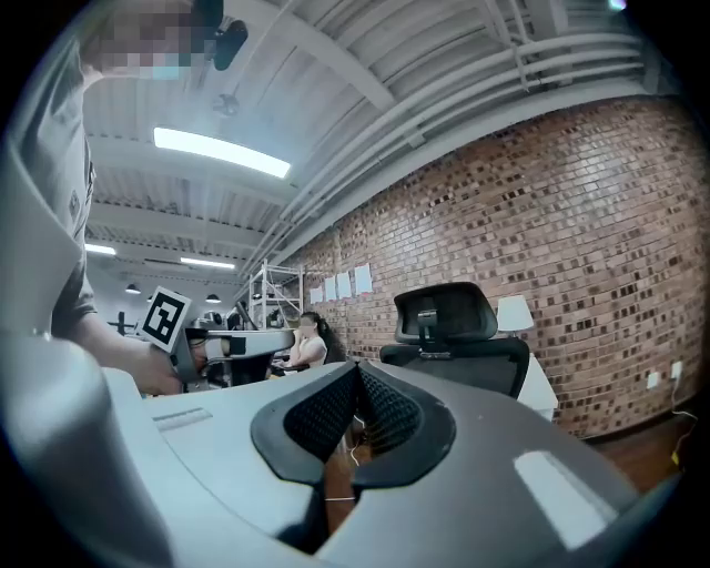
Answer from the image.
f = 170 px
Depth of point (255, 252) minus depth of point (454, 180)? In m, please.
1.88 metres.
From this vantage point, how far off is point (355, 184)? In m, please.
1.79 metres.
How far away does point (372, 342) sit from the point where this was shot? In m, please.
1.47 metres.
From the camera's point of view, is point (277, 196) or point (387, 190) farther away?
Point (277, 196).
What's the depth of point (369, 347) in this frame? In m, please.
1.48 metres.
